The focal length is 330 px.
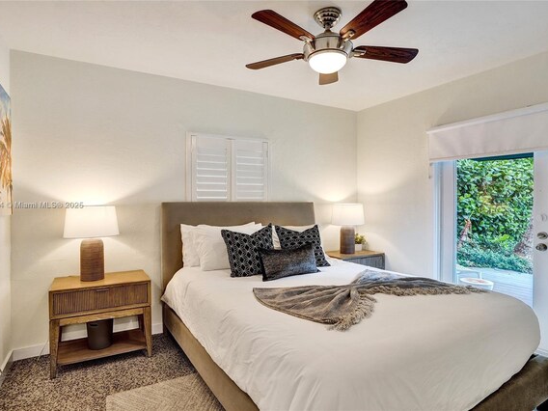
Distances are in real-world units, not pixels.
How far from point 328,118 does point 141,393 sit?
369 centimetres

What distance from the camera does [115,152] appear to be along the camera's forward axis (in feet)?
10.3

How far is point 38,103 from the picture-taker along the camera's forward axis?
9.33ft

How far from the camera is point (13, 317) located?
2.75 m

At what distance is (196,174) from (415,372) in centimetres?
276

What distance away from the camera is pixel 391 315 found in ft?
5.80

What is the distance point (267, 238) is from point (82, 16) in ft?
7.21

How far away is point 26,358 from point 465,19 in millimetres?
4331

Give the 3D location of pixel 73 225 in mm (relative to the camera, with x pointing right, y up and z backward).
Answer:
(-1617, -159, -2663)

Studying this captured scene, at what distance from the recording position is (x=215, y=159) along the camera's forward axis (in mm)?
3622

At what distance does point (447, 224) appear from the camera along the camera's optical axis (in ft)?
12.2

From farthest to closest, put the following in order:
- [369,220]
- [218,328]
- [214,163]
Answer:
[369,220] → [214,163] → [218,328]

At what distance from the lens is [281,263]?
275cm

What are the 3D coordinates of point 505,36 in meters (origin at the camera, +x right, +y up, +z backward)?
(1.76, 1.29, -2.58)

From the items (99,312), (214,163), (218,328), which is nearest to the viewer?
(218,328)

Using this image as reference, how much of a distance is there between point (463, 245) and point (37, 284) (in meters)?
4.16

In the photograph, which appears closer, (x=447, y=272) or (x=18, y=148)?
(x=18, y=148)

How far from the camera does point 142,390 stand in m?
2.36

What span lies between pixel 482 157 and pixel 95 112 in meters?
3.77

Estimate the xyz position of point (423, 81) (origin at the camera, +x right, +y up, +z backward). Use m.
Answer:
(1.57, 1.31, -3.55)

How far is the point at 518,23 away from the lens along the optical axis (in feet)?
7.87

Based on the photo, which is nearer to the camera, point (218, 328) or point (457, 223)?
point (218, 328)
